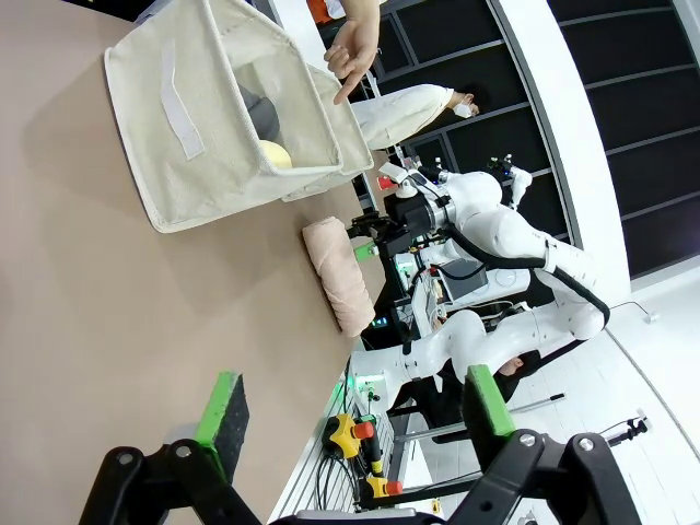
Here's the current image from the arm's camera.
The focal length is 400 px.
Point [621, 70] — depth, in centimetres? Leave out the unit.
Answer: 314
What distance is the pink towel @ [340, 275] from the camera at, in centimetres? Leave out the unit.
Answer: 69
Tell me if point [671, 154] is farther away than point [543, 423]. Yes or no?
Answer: Yes.
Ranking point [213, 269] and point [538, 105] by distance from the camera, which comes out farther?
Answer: point [538, 105]
